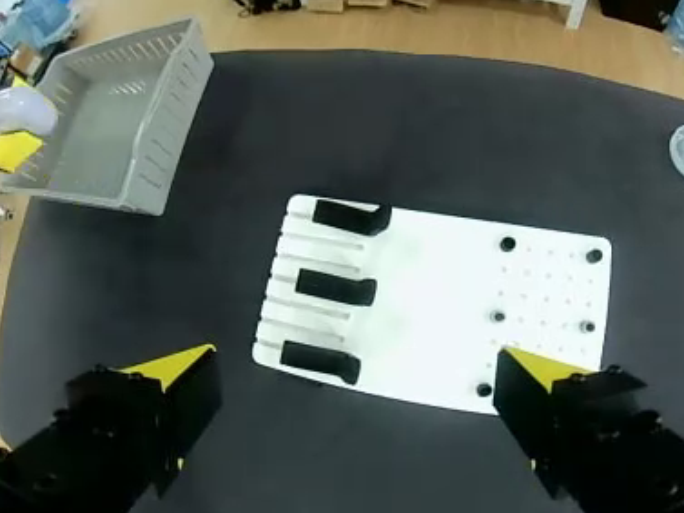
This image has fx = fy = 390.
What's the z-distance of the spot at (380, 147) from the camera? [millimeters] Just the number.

354

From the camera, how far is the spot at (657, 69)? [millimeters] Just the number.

967

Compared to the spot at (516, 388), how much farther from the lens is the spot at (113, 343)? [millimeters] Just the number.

278

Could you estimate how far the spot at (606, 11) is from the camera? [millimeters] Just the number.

1044

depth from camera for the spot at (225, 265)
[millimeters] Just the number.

365

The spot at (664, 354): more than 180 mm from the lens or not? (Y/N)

Y

